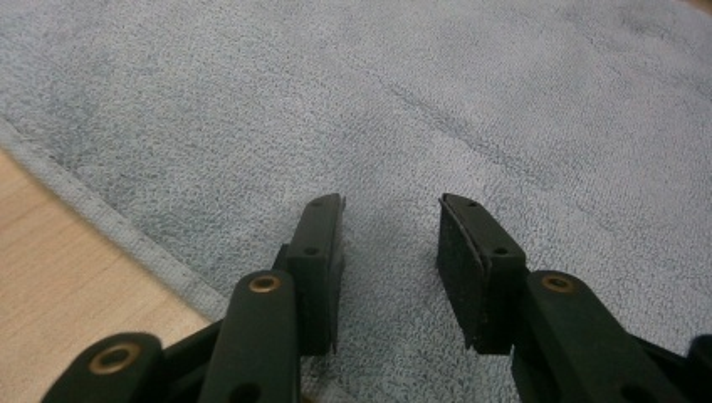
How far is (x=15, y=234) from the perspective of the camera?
4.40 inches

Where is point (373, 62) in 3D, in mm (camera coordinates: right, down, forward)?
(9, -69, 182)

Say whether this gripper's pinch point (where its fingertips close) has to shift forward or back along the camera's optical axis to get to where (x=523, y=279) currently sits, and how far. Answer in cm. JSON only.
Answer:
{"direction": "back", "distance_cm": 4.0}

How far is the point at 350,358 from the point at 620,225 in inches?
5.52

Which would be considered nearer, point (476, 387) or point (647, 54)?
point (476, 387)

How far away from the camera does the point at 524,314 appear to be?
0.227 ft

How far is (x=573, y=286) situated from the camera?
0.228 feet

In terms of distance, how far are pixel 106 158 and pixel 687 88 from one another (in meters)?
0.310

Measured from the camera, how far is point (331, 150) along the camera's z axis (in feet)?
0.474

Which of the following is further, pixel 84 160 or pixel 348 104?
pixel 348 104

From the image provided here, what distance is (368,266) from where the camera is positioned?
0.112 meters

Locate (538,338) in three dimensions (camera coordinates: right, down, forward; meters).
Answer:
(0.031, 0.023, 0.062)

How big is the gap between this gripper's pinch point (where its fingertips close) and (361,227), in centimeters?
1.2

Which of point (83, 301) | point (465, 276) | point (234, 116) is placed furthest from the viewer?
point (234, 116)

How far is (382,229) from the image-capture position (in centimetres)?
12.4

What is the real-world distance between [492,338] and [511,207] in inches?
3.43

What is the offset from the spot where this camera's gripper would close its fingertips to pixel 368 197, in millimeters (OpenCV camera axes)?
(-5, -9, 19)

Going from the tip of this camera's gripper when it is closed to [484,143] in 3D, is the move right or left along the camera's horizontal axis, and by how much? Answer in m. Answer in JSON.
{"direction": "right", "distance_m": 0.050}

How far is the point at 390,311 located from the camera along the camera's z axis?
10.1cm

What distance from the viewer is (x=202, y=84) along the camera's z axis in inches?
5.95

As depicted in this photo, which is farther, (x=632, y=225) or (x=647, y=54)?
(x=647, y=54)

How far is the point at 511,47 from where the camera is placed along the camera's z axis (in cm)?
21.2

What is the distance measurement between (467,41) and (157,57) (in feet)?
0.526

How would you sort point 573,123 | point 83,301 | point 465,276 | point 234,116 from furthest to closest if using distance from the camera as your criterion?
point 573,123
point 234,116
point 83,301
point 465,276

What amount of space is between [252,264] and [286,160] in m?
0.048

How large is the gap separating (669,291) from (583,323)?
0.372ft

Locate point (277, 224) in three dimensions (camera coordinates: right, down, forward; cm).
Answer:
(-2.4, 0.7, 11.1)
